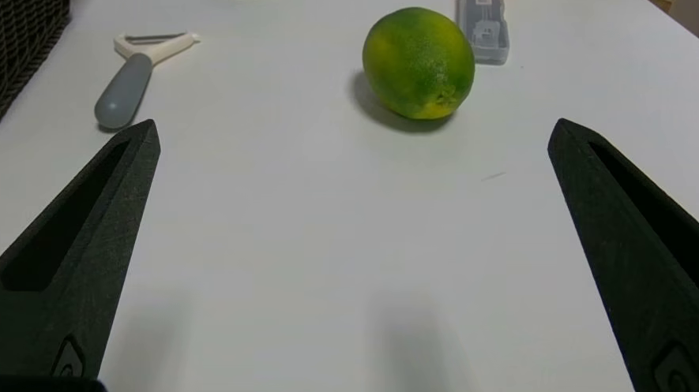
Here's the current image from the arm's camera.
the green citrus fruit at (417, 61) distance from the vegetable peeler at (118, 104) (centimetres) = 19.3
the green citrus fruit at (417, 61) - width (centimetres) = 6.7
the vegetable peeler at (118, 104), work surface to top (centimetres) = 1.8
